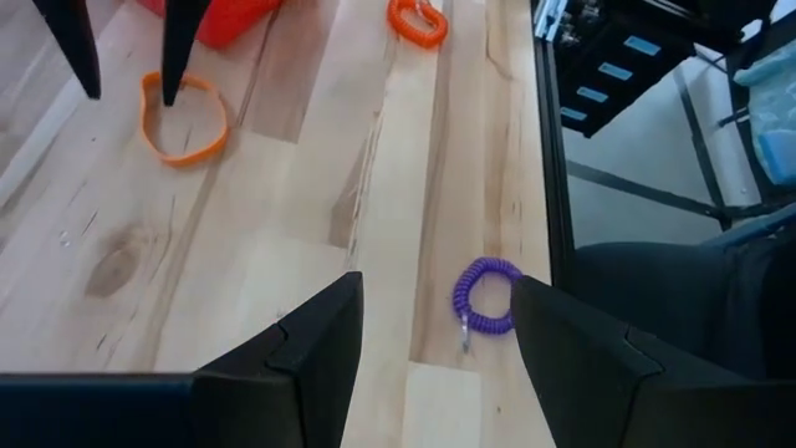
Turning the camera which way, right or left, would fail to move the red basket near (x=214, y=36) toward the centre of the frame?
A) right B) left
A) right

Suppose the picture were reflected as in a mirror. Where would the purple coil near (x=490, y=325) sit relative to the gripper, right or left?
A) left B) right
A) left

